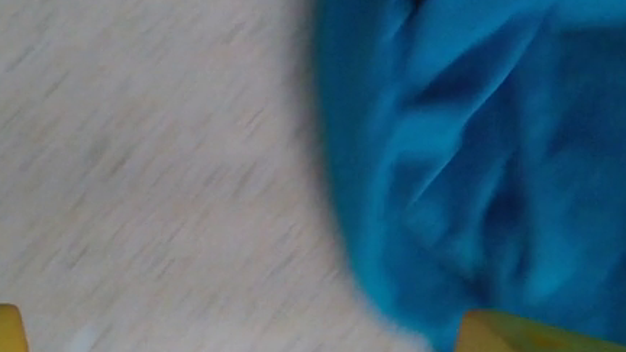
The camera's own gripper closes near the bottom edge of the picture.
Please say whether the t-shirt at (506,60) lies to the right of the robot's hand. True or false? true
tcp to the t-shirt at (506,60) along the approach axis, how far around 0.117 m
